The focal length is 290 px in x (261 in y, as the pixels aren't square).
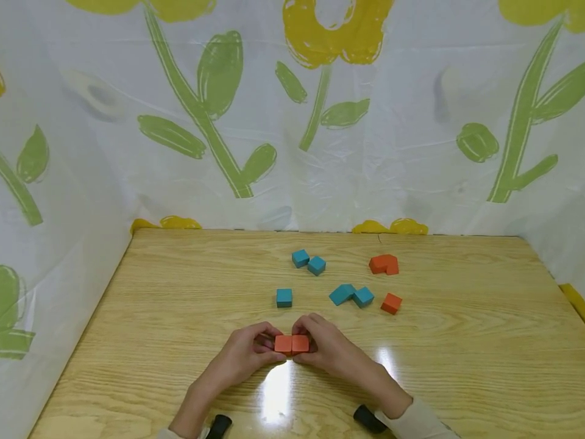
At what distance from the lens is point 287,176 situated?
60.0 cm

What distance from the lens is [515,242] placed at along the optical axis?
0.702 metres

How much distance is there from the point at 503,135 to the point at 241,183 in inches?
20.48

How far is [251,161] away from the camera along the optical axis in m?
0.581

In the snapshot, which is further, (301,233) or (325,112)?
(301,233)

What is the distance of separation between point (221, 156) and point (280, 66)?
0.209m

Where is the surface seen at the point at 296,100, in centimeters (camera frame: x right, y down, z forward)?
(0.6, -22.1, 47.8)

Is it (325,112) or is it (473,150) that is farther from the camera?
(473,150)

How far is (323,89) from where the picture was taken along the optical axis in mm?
450

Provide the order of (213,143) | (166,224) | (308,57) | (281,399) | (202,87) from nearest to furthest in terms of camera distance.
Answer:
(308,57), (202,87), (213,143), (166,224), (281,399)

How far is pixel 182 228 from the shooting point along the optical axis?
29.31 inches

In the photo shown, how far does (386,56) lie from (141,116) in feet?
1.401

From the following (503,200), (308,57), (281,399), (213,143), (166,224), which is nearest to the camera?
(308,57)

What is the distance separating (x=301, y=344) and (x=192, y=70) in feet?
1.737

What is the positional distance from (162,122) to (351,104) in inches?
13.22

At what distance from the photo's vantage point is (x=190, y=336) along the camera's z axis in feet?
1.790

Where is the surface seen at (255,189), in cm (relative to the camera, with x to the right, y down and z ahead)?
(-8.0, -7.3, 63.0)

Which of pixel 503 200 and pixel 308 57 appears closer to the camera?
pixel 308 57

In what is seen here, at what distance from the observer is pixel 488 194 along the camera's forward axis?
2.038 ft

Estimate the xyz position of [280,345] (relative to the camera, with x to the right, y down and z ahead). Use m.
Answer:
(-0.020, 0.244, 0.499)

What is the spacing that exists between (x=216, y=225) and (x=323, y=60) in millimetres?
492

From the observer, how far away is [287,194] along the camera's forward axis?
644 mm

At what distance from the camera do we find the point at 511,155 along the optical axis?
546 mm
